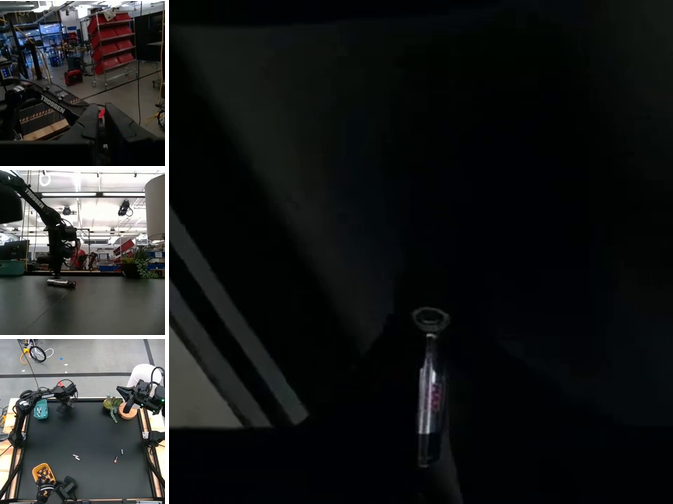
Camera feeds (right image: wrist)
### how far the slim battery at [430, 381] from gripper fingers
0.5 in

